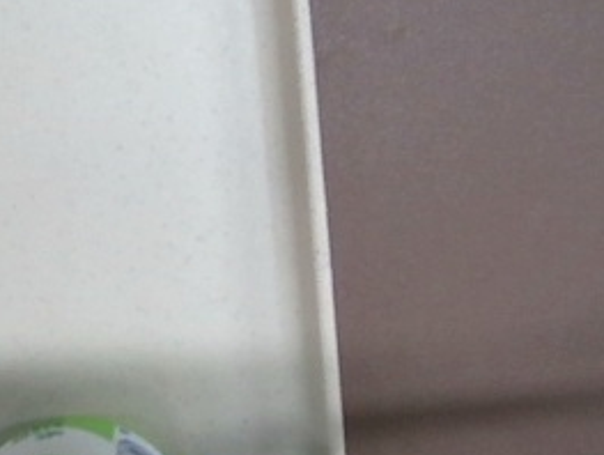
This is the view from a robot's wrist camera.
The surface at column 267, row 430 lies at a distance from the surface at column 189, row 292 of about 36 millimetres.
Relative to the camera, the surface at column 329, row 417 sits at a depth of 202 millimetres.
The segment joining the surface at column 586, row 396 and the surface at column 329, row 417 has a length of 61 millimetres.
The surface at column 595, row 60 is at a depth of 215 millimetres.
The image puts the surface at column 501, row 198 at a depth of 212 millimetres.
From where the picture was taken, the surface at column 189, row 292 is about 197 millimetres away.
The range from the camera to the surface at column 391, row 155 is 207 millimetres.
